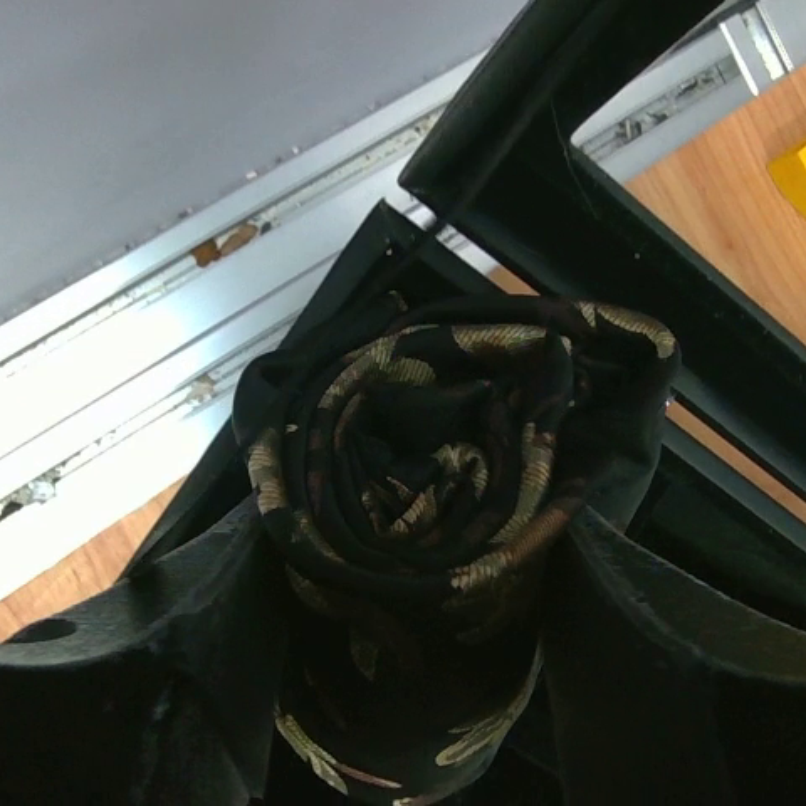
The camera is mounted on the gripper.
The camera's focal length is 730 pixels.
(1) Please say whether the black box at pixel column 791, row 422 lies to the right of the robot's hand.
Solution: yes
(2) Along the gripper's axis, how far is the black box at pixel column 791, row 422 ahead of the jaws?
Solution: 1.6 centimeters
